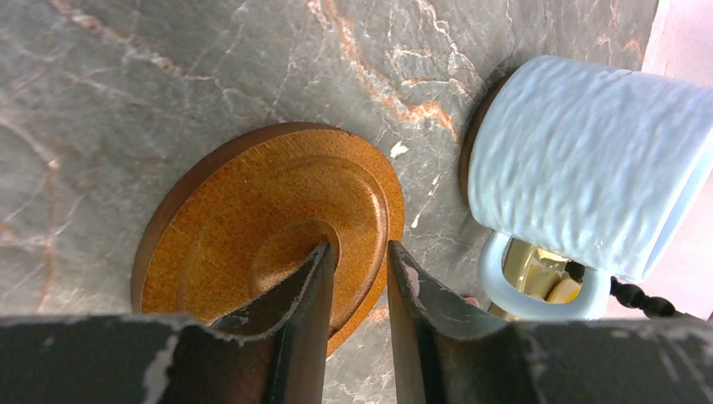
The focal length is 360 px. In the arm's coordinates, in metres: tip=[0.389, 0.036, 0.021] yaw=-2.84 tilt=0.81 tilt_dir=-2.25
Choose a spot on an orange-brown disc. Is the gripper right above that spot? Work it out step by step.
Orange-brown disc: pixel (293, 188)
Where the gripper would land: (350, 244)
Gap right in the picture: about -0.025 m
Gap up in the picture: about 0.034 m
Picture right, in the arm's axes = (cos(yaw), sin(yaw)) = (cos(-2.84), sin(-2.84)) = (-0.955, -0.297)
Picture up, in the arm's axes = (-sin(yaw), cos(yaw)) = (0.297, -0.955)
Move = gap right * picture right + gap up * picture up = -0.025 * (-0.955, -0.297) + 0.034 * (0.297, -0.955) = (0.034, -0.025) m
Target = tip + move = (0.389, 0.036) + (0.034, -0.025) = (0.423, 0.011) m
Distance to move = sqrt(0.034^2 + (-0.025)^2) = 0.042 m
Lined up (within 0.02 m)? 0.042 >= 0.02, so no
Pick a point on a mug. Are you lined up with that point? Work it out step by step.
Mug: pixel (590, 166)
Where the gripper would land: (350, 244)
Gap right in the picture: about 0.081 m
Gap up in the picture: about 0.030 m
Picture right, in the arm's axes = (cos(yaw), sin(yaw)) = (cos(-2.84), sin(-2.84)) = (-0.955, -0.297)
Picture up, in the arm's axes = (-sin(yaw), cos(yaw)) = (0.297, -0.955)
Move = gap right * picture right + gap up * picture up = 0.081 * (-0.955, -0.297) + 0.030 * (0.297, -0.955) = (-0.068, -0.053) m
Target = tip + move = (0.389, 0.036) + (-0.068, -0.053) = (0.321, -0.017) m
Distance to move = sqrt((-0.068)^2 + (-0.053)^2) = 0.086 m
Lined up (within 0.02 m)? 0.086 >= 0.02, so no
